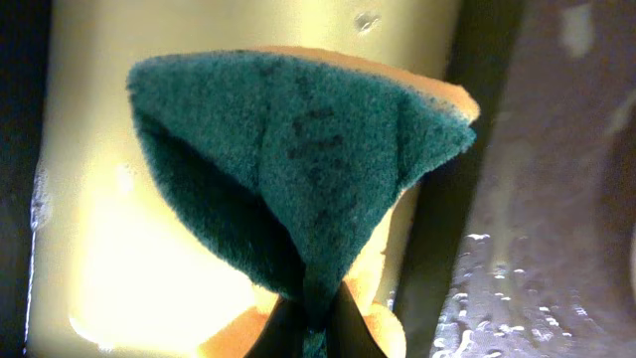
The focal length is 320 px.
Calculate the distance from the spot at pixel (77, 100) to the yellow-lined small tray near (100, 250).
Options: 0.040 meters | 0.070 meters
0.070 meters
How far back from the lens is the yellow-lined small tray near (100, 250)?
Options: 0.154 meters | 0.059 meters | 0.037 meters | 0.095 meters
0.154 meters
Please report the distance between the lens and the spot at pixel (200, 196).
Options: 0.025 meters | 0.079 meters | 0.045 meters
0.079 meters
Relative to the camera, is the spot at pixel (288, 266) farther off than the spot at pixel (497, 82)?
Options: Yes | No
No
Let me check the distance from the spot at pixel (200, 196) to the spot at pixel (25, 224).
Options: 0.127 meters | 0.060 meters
0.127 meters
